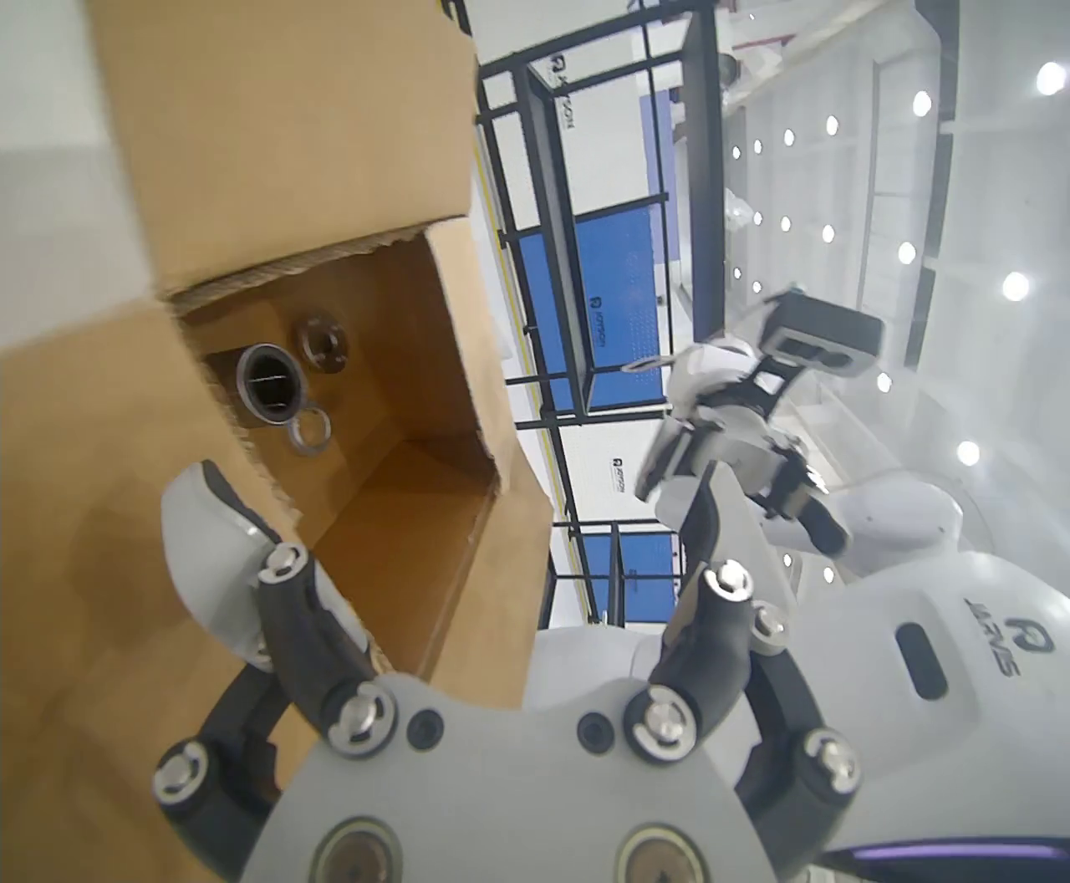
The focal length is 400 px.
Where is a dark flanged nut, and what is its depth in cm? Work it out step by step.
Position in the image: (323, 343)
Opposite edges: (300, 320), (345, 365)
Apparent size = sqrt((345 - 300)^2 + (365 - 320)^2) = 64 px
Actual size: about 5.6 cm
Distance from the camera = focal length * actual size / apparent size = 400 * 5.6 / 64 = 35.0 cm
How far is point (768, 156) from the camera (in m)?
4.624
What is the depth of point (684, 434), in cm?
28.1
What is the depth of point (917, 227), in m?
3.528
